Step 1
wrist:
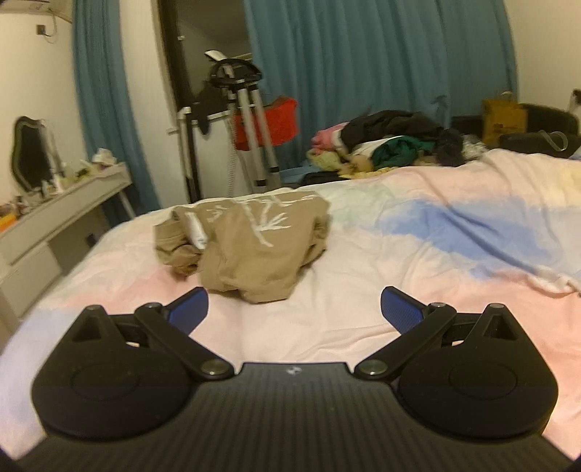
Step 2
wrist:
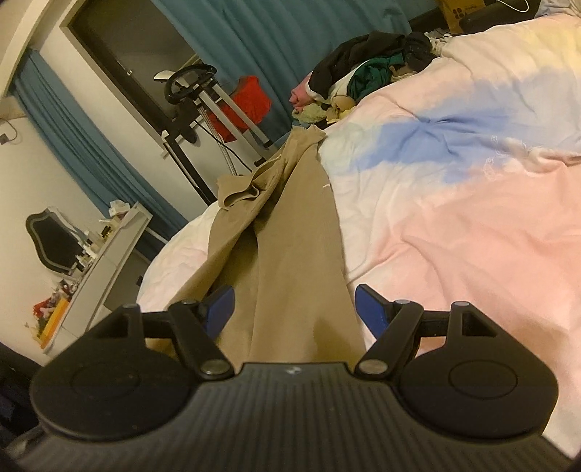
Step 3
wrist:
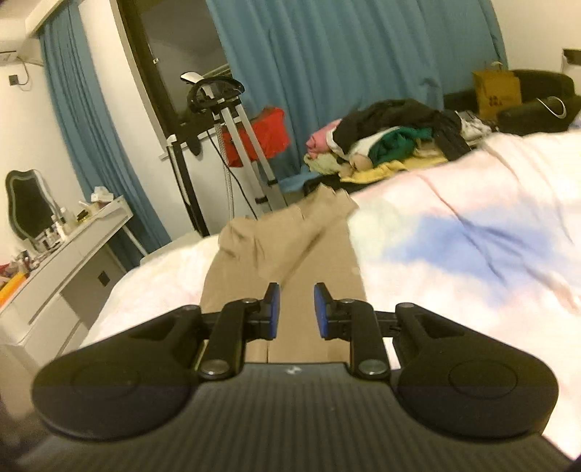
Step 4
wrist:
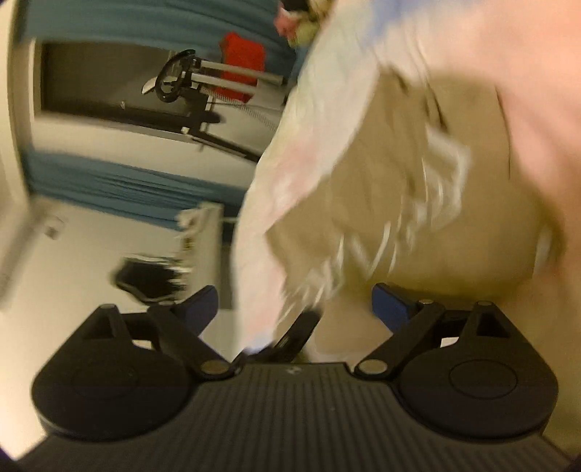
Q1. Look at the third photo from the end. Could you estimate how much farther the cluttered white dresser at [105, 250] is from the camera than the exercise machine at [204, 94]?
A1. Approx. 1.0 ft.

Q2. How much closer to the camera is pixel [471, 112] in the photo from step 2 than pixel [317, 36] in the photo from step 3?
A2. 2.8 ft.

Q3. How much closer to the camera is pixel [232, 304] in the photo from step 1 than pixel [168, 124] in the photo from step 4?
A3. 4.4 ft.

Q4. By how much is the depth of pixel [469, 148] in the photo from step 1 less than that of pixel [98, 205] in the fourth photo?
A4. 2.1 ft.

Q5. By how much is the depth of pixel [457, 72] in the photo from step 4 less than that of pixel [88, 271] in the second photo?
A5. 3.1 ft.

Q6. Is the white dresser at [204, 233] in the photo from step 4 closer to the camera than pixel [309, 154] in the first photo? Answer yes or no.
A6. No.

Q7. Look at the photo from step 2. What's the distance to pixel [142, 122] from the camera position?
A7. Approx. 5.0 ft.

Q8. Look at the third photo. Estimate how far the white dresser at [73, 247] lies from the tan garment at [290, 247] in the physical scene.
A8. Approx. 4.1 ft.

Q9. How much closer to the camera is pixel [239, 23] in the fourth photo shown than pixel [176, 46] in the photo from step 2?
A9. 0.8 ft.

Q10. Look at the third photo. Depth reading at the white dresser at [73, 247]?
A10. Approx. 3.3 ft.

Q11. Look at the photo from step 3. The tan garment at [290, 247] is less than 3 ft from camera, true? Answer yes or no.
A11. Yes.

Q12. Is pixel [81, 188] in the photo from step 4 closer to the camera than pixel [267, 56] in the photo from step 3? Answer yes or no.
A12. No.

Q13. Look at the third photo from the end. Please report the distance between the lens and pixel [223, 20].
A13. Approx. 3.6 ft.

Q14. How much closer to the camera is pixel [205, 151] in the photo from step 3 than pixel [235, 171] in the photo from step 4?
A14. 1.1 ft.

